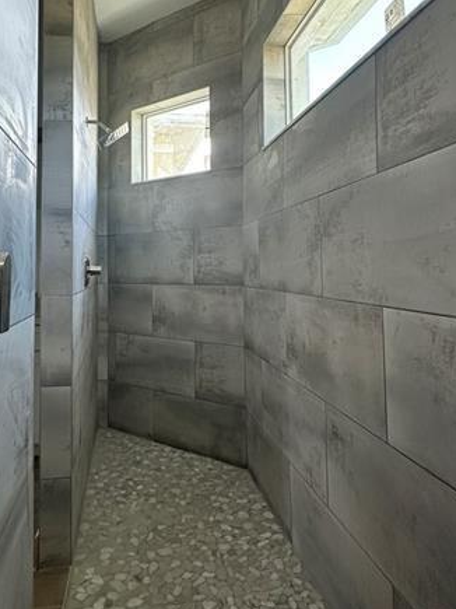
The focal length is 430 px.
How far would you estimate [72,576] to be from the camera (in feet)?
5.70

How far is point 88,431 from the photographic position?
2.54m

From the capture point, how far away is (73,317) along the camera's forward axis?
1.79 m

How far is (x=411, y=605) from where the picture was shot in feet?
3.85

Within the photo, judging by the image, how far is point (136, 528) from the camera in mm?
2033

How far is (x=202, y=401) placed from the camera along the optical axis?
8.99ft

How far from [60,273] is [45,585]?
1144mm

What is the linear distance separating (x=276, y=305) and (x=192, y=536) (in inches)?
41.2

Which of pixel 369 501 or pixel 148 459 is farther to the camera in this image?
pixel 148 459

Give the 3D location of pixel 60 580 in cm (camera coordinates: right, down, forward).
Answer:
(-63, 100, 172)

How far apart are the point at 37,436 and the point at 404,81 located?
188cm

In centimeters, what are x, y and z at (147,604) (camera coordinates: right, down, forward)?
(-29, 101, 163)

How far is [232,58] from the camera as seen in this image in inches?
95.9

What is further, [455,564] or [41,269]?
[41,269]

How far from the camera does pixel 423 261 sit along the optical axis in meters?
1.04

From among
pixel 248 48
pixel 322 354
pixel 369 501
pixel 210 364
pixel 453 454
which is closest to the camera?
pixel 453 454

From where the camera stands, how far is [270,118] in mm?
2072

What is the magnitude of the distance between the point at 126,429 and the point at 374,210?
243cm

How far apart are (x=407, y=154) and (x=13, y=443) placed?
1077mm

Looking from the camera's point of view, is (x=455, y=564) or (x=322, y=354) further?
(x=322, y=354)

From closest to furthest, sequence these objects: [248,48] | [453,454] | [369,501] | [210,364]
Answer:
[453,454]
[369,501]
[248,48]
[210,364]

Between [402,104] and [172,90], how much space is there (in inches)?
78.7

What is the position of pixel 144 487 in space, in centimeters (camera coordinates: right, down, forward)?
(-45, 92, 236)
